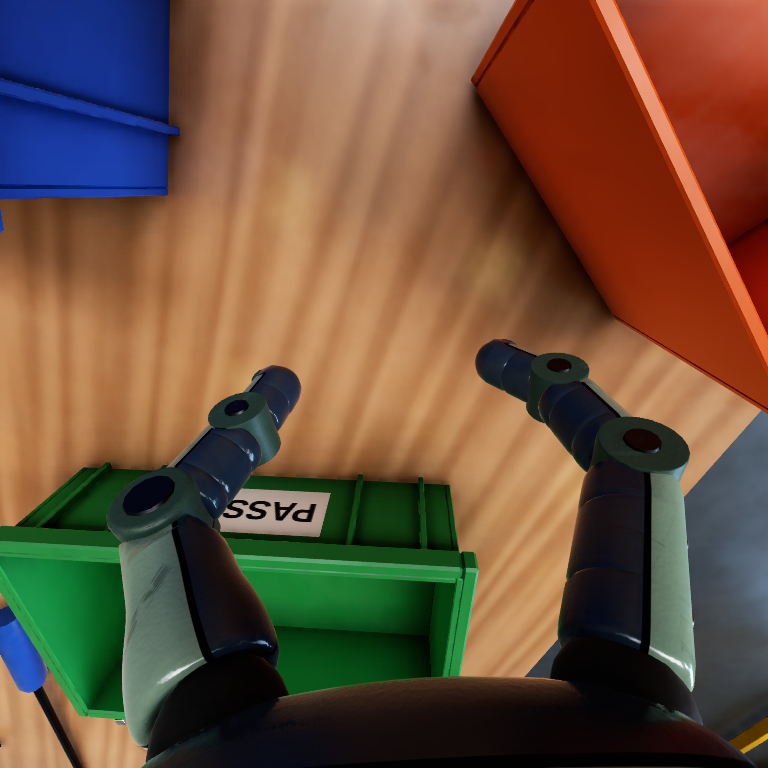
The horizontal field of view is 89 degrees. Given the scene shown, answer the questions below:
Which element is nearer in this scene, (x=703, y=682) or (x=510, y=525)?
(x=510, y=525)

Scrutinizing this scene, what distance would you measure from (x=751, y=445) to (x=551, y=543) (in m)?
1.478

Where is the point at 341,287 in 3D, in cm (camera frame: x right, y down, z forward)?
(-2.5, -5.7, 23.1)

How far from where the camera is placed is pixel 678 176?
95mm

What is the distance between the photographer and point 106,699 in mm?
320

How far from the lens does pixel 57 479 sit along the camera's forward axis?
12.29 inches

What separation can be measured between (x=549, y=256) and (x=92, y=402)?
31.6 centimetres

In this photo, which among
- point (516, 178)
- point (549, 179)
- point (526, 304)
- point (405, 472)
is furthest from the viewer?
point (405, 472)

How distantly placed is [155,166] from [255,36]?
78 millimetres

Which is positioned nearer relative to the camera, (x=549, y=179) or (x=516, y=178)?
(x=549, y=179)

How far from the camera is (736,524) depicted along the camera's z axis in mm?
1458

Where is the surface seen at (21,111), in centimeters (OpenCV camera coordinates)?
(-11.6, -8.7, 12.5)

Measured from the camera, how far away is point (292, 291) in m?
0.234

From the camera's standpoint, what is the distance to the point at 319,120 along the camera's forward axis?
7.68 inches

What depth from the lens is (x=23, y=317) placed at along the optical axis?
0.251 metres

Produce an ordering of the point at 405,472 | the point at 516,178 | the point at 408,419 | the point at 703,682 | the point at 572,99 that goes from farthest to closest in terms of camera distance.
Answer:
the point at 703,682 → the point at 405,472 → the point at 408,419 → the point at 516,178 → the point at 572,99

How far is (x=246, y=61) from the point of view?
0.186m

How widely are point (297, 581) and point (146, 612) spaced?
338 mm

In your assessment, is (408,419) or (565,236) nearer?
(565,236)

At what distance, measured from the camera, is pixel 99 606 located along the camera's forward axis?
321mm

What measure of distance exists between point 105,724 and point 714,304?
29.14 inches

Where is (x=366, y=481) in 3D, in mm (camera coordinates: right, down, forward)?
(-13, 73, 294)

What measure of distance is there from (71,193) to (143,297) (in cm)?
9.5
